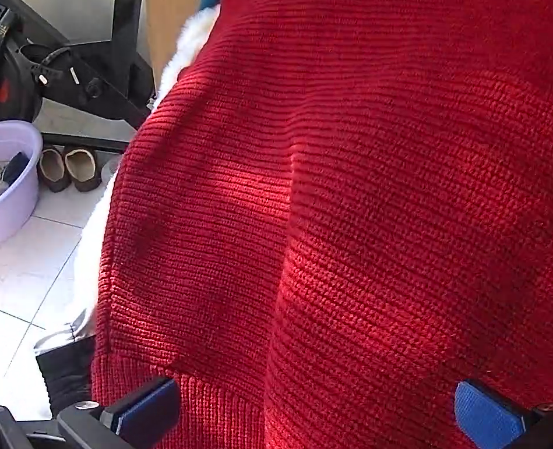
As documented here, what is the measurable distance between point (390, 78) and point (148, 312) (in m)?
0.18

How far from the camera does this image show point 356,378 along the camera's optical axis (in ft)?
0.44

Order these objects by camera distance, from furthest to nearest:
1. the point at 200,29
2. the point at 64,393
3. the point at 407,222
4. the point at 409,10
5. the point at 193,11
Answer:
the point at 193,11
the point at 200,29
the point at 64,393
the point at 409,10
the point at 407,222

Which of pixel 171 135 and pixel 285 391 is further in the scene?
pixel 171 135

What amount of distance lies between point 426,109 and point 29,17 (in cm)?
118.7

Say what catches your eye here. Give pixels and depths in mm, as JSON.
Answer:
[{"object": "red knitted sweater", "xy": [432, 173], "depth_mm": 145}, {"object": "exercise bike", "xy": [24, 51], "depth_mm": 930}]

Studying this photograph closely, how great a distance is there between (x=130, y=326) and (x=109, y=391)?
0.04 meters

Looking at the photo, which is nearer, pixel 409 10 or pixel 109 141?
pixel 409 10

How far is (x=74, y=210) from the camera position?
1090 millimetres

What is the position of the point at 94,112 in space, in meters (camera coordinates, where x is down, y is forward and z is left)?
(-0.319, 1.092, 0.505)

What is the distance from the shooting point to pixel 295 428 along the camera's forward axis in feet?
0.46

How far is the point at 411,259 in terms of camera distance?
0.14 meters

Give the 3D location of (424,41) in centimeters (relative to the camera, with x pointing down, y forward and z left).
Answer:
(-8.5, 17.6, -6.5)

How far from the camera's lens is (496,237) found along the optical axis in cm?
12.9

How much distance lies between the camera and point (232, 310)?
224mm

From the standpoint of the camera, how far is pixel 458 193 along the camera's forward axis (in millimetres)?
138

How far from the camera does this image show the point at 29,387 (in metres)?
0.76

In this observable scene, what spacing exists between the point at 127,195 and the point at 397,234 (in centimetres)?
19.5
